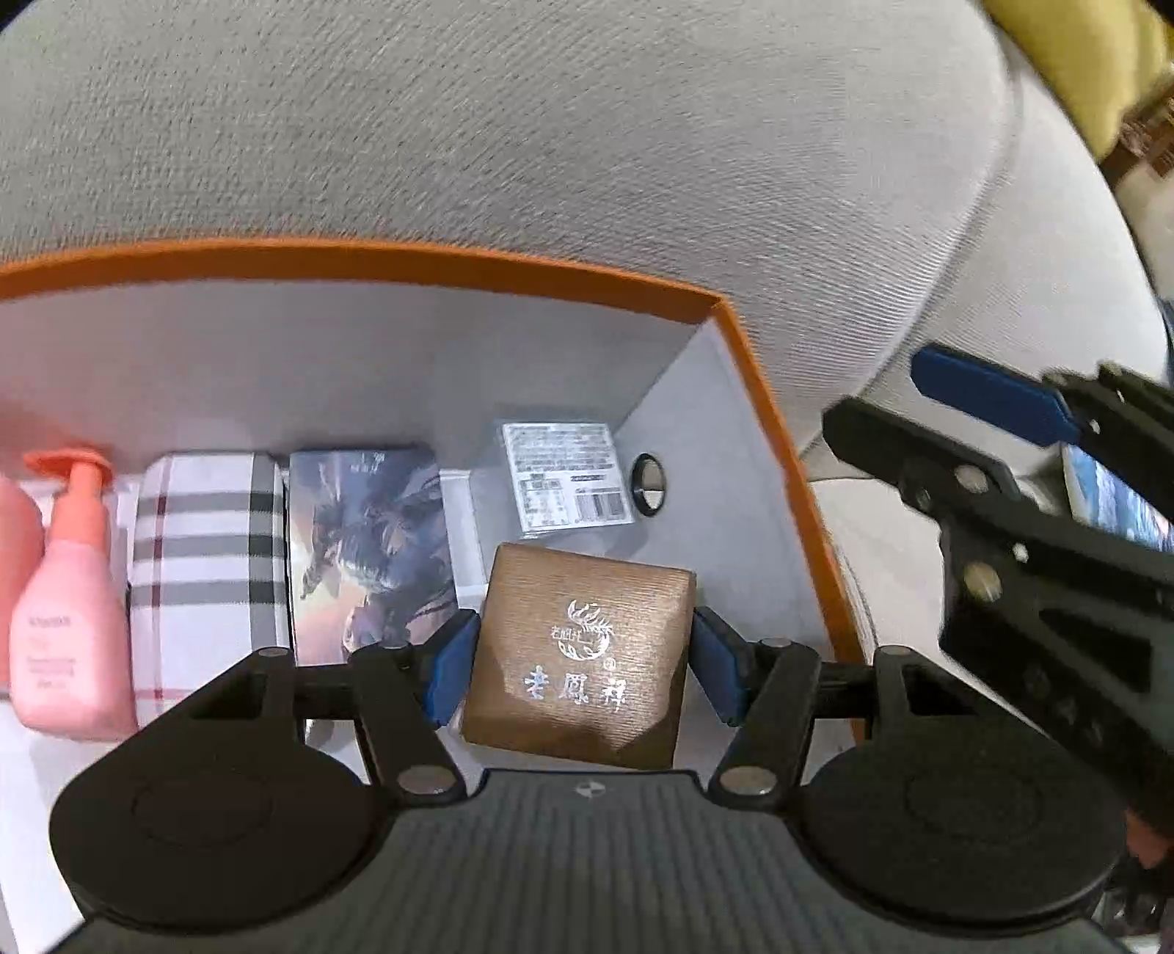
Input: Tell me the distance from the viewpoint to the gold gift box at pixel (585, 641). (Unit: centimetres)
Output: 12.7 centimetres.
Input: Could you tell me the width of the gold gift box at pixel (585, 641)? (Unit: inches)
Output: 2.0 inches.
